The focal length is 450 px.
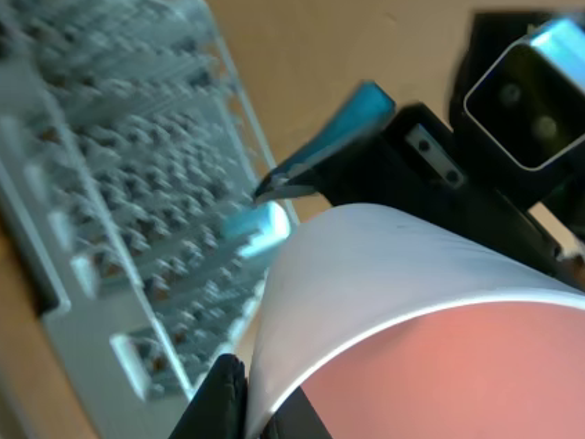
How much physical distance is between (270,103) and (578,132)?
29.39 inches

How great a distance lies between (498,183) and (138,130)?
467mm

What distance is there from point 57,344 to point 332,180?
0.913 ft

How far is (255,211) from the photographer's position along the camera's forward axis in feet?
2.25

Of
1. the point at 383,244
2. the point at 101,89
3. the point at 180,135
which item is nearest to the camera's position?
the point at 383,244

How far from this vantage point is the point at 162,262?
1.722 feet

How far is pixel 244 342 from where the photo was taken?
0.68 meters

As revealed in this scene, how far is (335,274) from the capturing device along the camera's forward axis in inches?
3.76

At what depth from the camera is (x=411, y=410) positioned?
136mm

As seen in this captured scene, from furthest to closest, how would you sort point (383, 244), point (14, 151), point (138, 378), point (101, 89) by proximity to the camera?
point (101, 89)
point (138, 378)
point (14, 151)
point (383, 244)

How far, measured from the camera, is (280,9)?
810 millimetres

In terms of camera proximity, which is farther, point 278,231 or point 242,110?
point 242,110

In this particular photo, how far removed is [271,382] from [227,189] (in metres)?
0.66

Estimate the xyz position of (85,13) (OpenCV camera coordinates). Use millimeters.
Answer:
(-244, -242, 501)

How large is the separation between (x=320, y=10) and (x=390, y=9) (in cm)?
12.1

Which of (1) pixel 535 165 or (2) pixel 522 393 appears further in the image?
(1) pixel 535 165

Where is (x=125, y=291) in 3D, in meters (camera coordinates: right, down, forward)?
(-0.129, 0.055, 0.334)

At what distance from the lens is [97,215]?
32.2cm

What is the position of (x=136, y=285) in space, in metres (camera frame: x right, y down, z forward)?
(-0.120, 0.051, 0.332)

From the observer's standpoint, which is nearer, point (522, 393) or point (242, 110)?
point (522, 393)

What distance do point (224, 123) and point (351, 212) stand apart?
0.64 m

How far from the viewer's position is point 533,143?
0.602ft

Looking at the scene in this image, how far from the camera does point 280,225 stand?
2.285ft
